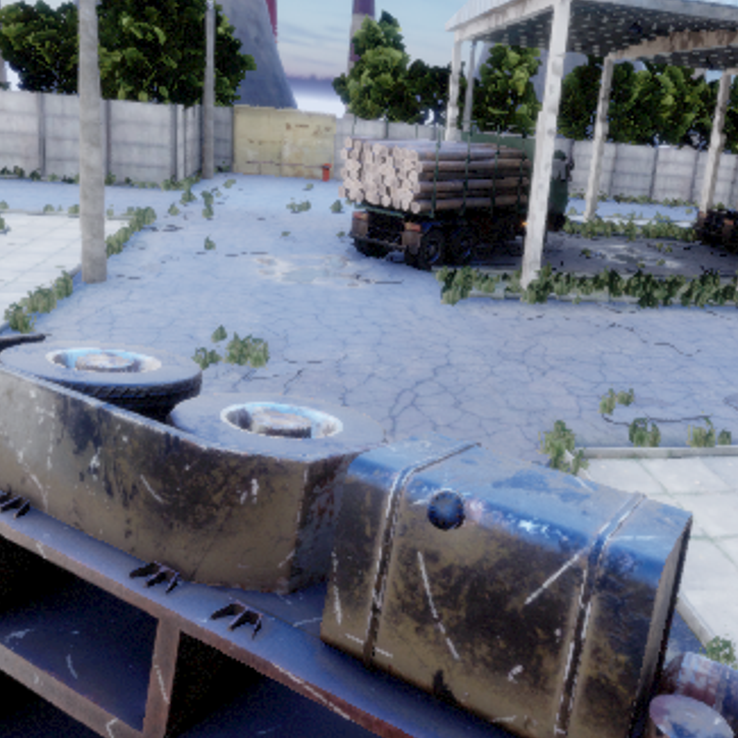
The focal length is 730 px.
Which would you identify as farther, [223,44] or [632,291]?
[223,44]

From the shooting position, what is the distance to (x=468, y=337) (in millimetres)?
15364

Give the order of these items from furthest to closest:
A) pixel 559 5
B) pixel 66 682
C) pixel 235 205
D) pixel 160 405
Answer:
pixel 235 205 > pixel 559 5 > pixel 160 405 > pixel 66 682

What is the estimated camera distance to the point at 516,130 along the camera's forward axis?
153ft

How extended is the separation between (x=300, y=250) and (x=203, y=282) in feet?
16.8

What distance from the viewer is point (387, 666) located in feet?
10.7

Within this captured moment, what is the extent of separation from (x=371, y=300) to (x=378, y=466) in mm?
14630

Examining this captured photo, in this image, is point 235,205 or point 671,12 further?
point 235,205

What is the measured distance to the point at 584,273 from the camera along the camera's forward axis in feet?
71.3

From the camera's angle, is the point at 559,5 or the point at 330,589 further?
the point at 559,5

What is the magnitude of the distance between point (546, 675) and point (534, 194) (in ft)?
57.9

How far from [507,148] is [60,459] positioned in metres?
20.9

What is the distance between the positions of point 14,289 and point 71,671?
1446cm

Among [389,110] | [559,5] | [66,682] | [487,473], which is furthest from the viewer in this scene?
[389,110]

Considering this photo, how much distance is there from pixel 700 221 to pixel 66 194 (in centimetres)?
2650

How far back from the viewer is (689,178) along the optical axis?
4564 centimetres

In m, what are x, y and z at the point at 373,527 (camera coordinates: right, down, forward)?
(0.04, 0.66, 3.24)

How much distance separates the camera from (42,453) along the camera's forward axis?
447 centimetres

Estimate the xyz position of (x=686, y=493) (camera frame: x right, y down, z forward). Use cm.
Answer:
(423, 163, 934)

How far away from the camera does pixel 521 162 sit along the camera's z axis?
22.5 meters

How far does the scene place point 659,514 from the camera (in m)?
3.09

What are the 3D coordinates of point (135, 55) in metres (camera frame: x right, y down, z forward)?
(-10.88, -14.96, 34.87)

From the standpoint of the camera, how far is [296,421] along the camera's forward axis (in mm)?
4572
